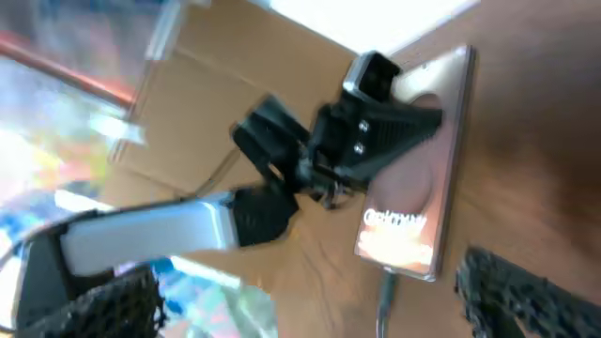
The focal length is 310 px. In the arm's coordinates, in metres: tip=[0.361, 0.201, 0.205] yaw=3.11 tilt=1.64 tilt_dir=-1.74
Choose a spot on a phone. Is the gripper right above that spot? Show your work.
Phone: pixel (422, 188)
Going straight down, the gripper lands: below the picture
Offset right in the picture ~ 0.032 m
Offset up in the picture ~ 0.106 m
Picture right, in the arm's axes = (cos(yaw), sin(yaw)) = (cos(3.11), sin(3.11)) = (-1.000, 0.032)
Picture up, in the arm's axes = (-sin(yaw), cos(yaw)) = (-0.032, -1.000)
Move = offset right * picture right + offset up * picture up = 0.032 * (-1.000, 0.032) + 0.106 * (-0.032, -1.000) = (-0.035, -0.105) m
Target = tip + move = (0.361, 0.201) + (-0.035, -0.105) = (0.326, 0.096) m
Length of the move = sqrt((-0.035)**2 + (-0.105)**2) = 0.111 m
Lined up (within 0.02 m)? 0.111 >= 0.02, so no
